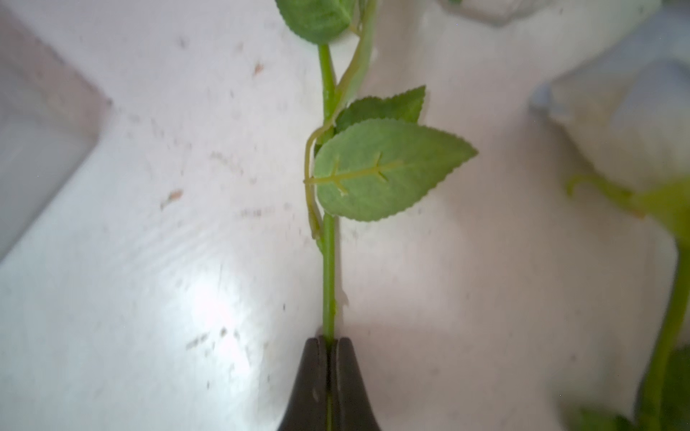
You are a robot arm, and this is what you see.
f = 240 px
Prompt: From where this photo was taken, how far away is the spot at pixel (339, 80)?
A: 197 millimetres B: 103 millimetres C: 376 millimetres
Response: B

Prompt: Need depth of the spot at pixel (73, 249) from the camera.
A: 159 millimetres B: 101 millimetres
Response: B

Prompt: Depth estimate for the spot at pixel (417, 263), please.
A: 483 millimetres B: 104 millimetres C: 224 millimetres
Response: B

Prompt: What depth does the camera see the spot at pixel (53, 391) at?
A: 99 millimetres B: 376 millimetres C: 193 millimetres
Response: A

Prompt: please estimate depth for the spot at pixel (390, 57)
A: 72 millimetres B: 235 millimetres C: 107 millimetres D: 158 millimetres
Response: C

